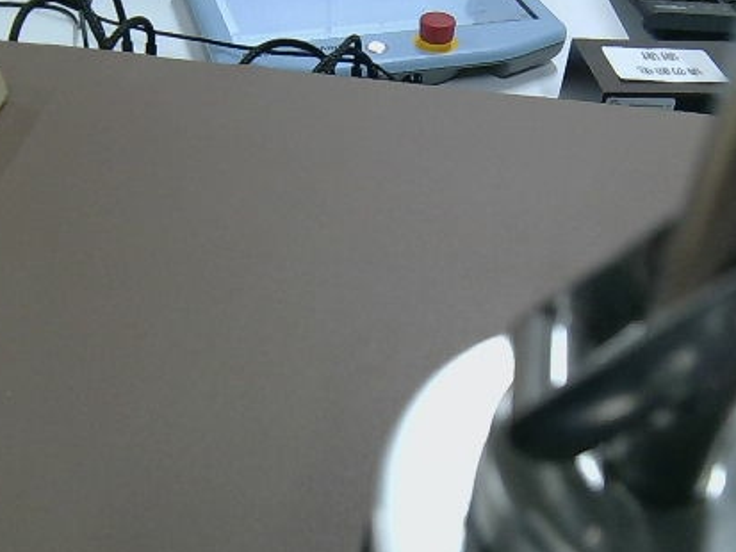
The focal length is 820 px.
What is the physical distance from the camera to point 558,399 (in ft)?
0.468

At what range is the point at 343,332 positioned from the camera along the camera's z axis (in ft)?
1.048

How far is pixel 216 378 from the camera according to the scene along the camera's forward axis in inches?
11.74

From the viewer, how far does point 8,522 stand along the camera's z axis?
25.0 centimetres

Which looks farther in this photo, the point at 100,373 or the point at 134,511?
the point at 100,373

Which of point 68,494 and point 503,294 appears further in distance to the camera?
point 503,294

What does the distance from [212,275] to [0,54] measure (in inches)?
8.72

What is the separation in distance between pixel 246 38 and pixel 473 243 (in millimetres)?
377

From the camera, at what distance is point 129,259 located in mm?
345

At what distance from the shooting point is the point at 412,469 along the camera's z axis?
171 mm

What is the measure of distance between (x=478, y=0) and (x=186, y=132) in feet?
1.364

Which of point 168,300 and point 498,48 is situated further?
point 498,48

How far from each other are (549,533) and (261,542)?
125mm

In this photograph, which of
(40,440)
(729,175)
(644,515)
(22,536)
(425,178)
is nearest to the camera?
(729,175)

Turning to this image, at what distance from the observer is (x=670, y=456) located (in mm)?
146

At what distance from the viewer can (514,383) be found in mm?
159

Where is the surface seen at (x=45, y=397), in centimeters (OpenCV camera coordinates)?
(-11.1, 4.2, 28.8)

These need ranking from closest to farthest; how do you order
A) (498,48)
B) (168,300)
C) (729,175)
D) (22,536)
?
(729,175) → (22,536) → (168,300) → (498,48)

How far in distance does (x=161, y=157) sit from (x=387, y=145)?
0.110 meters

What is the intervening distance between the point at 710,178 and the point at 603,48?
19.70 inches

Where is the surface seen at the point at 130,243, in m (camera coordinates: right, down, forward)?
(-0.099, -0.014, 0.353)

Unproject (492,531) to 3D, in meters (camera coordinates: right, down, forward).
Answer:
(0.024, 0.049, 0.156)

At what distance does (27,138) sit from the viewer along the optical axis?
408mm
